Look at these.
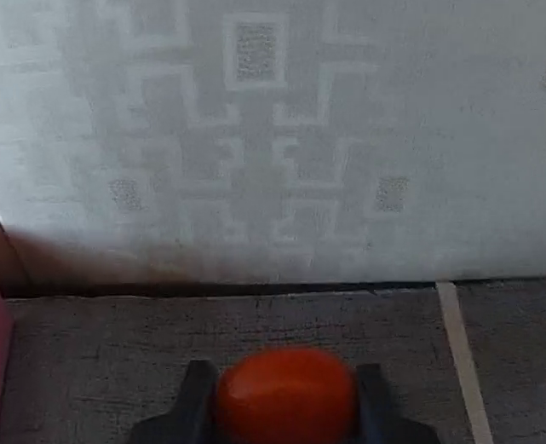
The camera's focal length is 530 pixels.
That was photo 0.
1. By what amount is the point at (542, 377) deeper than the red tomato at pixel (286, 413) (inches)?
1.1 inches
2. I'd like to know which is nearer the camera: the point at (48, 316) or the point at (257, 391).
the point at (257, 391)
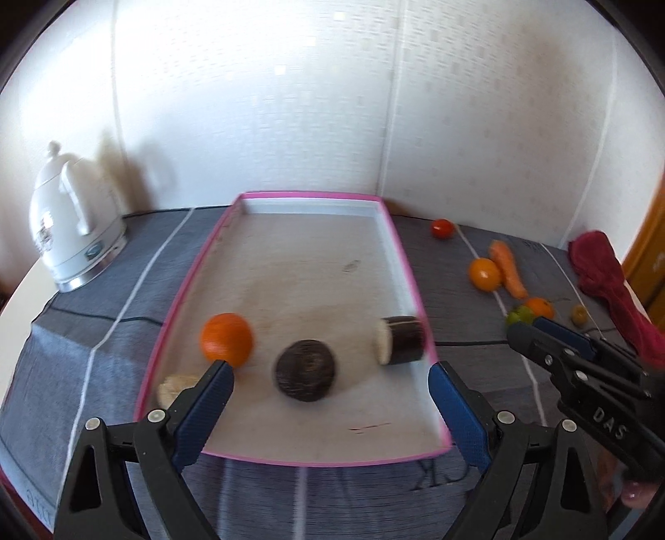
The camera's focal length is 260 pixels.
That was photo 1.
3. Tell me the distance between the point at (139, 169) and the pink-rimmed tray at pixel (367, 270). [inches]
14.6 inches
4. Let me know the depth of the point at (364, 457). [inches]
5.2 inches
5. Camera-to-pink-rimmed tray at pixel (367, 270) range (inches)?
10.0 inches
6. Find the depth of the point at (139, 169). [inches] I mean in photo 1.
10.9 inches
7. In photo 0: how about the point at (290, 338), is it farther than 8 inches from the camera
no
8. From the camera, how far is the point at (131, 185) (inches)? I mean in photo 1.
11.6 inches
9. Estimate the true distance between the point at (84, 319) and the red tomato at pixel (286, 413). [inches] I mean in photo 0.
2.9 inches
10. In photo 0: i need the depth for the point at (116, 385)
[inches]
5.2 inches
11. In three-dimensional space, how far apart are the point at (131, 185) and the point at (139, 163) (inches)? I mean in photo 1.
1.8 inches
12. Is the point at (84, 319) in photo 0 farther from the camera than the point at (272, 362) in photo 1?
no
